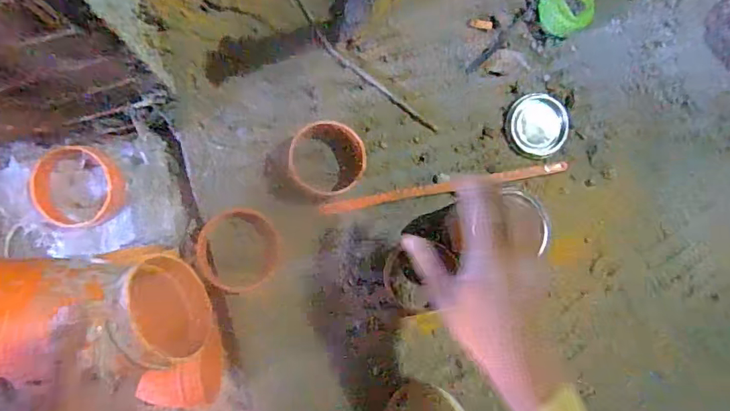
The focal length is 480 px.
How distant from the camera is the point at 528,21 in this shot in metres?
0.60

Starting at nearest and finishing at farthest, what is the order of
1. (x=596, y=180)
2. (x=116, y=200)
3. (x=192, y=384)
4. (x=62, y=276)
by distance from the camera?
(x=62, y=276) < (x=192, y=384) < (x=116, y=200) < (x=596, y=180)

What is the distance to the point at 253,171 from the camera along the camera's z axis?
1.862ft

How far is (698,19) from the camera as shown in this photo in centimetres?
63.4

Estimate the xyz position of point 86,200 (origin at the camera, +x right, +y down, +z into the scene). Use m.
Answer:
(-0.312, -0.005, 0.552)

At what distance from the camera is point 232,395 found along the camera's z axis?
22.49 inches

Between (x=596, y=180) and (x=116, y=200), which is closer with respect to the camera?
(x=116, y=200)

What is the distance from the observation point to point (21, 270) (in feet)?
1.15

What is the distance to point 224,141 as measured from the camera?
0.56 meters

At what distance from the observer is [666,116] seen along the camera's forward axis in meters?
0.63

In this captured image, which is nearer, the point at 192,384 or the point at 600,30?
the point at 192,384

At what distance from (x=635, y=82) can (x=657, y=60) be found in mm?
39

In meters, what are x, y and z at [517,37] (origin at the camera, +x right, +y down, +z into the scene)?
(0.192, -0.211, 0.601)

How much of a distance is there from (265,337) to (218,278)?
0.09 metres

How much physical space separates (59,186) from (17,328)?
240 millimetres

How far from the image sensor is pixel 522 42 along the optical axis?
0.60 meters

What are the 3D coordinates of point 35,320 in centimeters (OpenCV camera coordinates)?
(-23.5, 8.2, 35.4)

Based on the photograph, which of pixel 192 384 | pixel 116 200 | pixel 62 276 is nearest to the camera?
pixel 62 276

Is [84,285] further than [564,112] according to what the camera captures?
No

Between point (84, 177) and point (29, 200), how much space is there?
0.218ft

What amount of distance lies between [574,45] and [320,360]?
1.631 ft

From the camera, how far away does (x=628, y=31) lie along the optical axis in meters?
0.62

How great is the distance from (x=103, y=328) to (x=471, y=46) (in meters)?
0.49
